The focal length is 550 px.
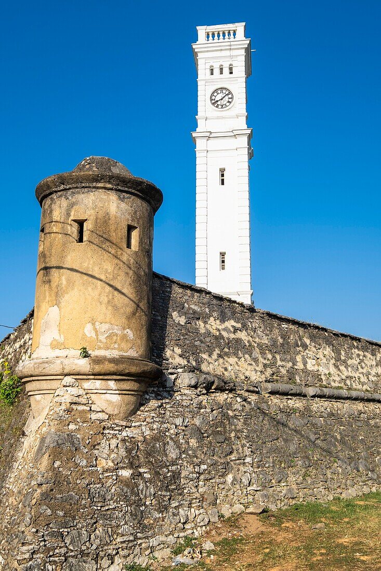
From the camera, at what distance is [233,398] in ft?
30.9

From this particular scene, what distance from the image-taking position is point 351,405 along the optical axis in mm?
12648

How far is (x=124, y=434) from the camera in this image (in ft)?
23.8

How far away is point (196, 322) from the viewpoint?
31.3 feet

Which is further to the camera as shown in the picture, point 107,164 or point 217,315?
point 217,315

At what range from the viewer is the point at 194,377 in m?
8.72

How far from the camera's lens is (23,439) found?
25.2 ft

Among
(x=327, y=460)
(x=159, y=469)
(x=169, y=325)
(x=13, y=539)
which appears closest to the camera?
(x=13, y=539)

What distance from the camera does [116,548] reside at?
6.56 metres

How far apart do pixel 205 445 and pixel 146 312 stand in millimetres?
2250

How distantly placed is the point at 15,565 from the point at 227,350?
16.5ft

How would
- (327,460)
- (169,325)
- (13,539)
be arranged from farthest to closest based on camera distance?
(327,460) → (169,325) → (13,539)

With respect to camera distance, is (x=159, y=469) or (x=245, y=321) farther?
(x=245, y=321)

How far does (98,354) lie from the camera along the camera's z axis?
7.16m

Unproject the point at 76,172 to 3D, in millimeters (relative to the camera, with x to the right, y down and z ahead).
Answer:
(-1578, -1560, 7637)

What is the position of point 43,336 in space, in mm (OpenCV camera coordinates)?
(-1936, 676, 7309)

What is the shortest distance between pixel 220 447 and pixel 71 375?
2.89 meters

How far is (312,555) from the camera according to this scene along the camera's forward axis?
23.0ft

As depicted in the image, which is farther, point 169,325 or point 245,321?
point 245,321

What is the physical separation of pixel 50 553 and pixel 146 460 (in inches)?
66.8

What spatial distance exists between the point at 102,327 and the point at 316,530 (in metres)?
4.30

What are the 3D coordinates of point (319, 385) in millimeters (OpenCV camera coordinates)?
(2788, 2167, 11922)

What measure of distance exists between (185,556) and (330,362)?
6781 millimetres
